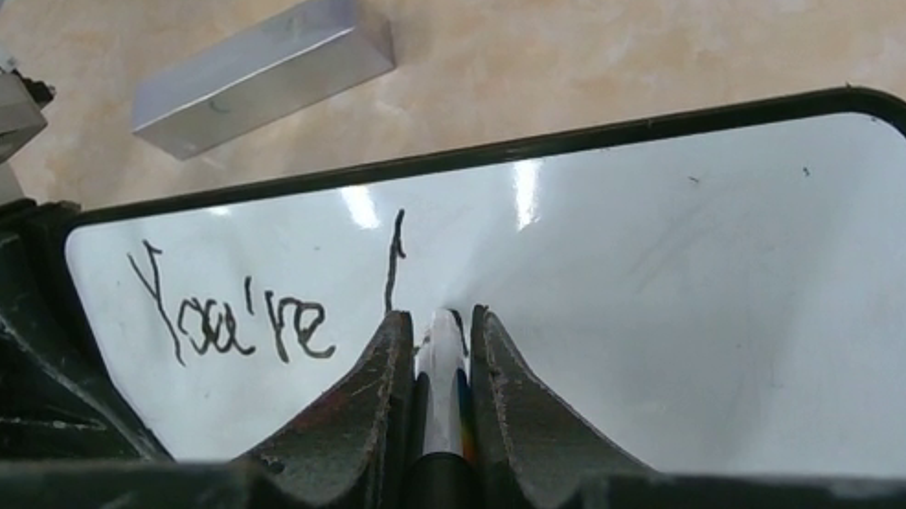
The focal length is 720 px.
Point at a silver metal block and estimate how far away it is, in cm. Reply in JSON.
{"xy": [326, 46], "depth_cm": 40.3}
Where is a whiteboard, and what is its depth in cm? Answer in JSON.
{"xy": [717, 291], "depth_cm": 18.6}
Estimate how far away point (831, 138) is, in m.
0.165
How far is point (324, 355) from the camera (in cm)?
24.4
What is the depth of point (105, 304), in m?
0.280
